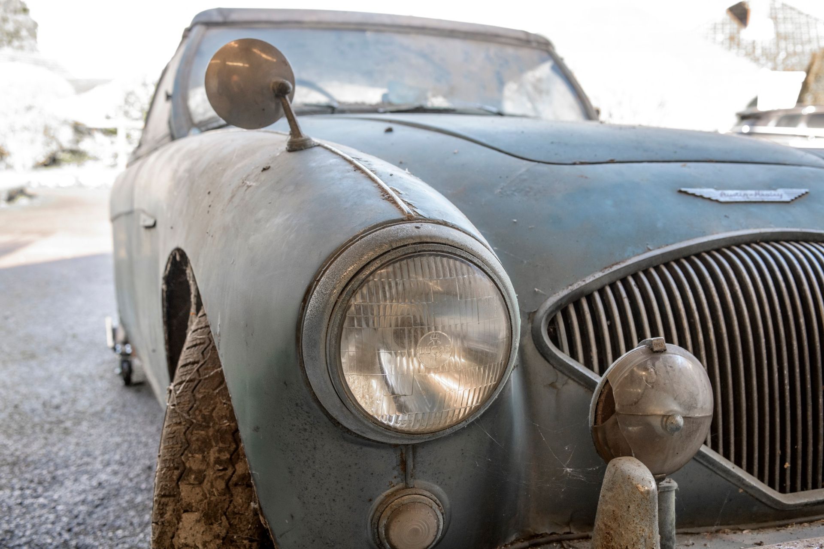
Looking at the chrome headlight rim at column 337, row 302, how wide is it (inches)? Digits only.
8.0

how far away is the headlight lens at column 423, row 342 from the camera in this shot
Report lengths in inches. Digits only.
39.8

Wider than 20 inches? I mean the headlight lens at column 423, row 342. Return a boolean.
False

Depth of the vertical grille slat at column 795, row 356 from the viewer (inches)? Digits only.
47.6

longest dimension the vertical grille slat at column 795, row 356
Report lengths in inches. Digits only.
10.6

